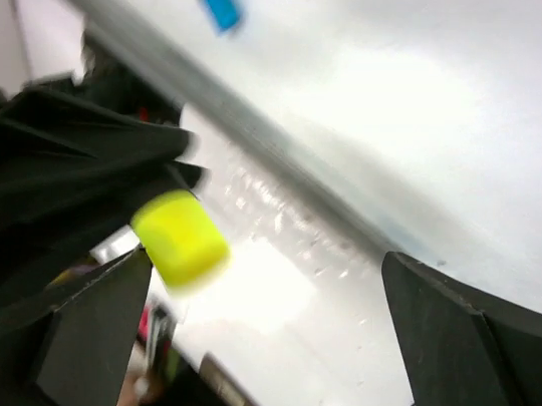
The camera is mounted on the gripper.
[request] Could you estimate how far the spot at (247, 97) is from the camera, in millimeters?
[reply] ~377 millimeters.
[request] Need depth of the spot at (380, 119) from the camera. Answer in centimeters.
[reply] ~29.5 centimeters.
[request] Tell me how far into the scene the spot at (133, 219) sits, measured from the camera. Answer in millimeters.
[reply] ~158 millimeters.
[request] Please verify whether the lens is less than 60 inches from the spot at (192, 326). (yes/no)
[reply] Yes.
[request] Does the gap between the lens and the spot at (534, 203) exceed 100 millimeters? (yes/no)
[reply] Yes.
